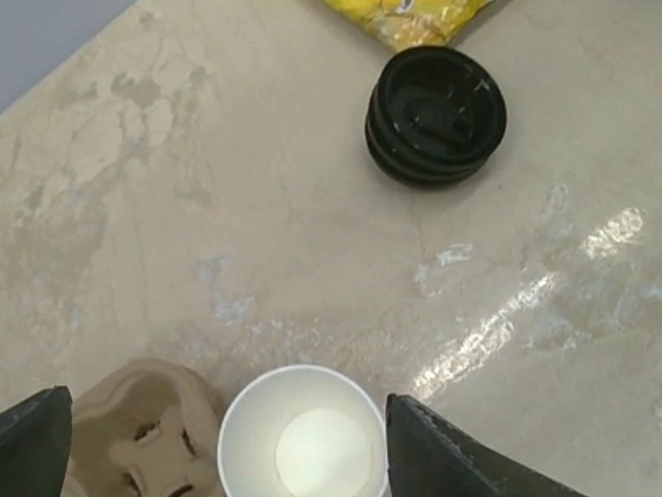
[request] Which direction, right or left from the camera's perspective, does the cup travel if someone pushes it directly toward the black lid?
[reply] Right.
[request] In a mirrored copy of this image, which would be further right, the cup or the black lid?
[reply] The cup.
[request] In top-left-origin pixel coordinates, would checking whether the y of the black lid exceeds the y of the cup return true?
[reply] No.
